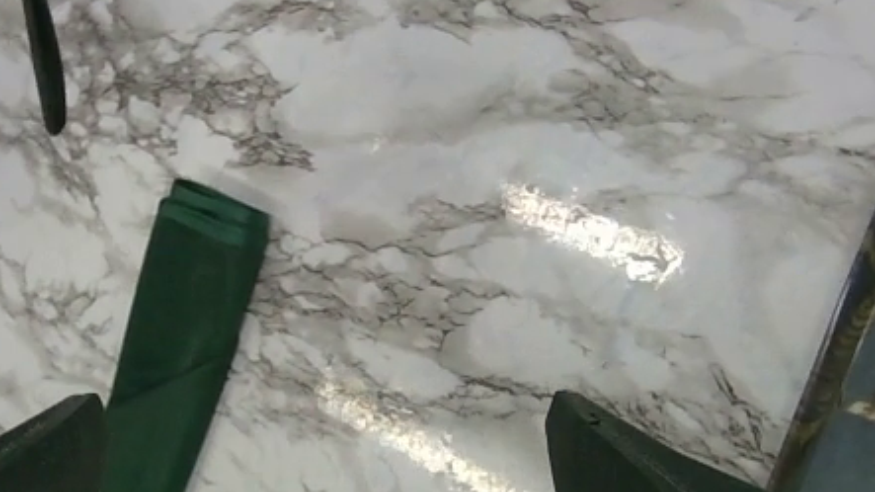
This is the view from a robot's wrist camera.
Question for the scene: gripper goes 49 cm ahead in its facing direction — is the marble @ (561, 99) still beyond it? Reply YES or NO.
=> NO
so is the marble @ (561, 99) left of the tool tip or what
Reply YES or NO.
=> NO
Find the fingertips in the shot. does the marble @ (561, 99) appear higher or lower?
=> higher
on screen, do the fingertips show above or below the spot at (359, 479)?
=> above
